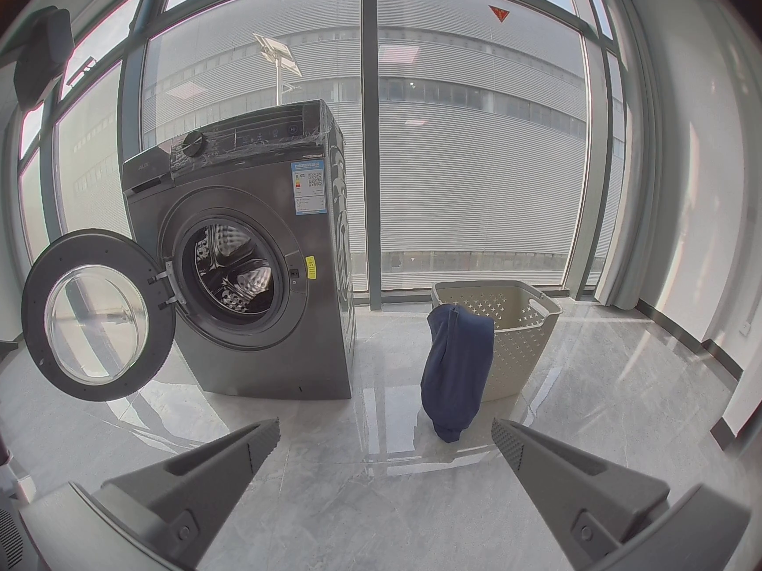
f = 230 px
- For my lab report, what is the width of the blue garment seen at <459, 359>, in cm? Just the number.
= 16.2
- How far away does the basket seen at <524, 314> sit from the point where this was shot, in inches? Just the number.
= 29.6
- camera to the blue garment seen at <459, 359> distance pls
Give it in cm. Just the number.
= 52.9
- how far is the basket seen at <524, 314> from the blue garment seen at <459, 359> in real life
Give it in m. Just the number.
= 0.414
